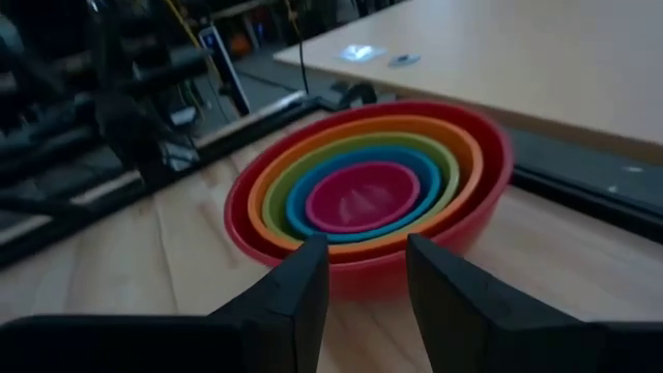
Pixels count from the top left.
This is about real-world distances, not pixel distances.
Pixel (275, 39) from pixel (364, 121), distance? Approximately 516.7 cm.
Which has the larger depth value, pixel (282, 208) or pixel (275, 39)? Pixel (275, 39).
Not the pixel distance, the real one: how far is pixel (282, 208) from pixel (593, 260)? Roughly 28.4 cm.
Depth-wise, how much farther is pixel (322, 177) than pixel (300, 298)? 31.6 cm more distance.
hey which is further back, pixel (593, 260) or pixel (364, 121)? Pixel (364, 121), it's more distant.
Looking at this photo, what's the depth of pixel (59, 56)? 35.0 cm.
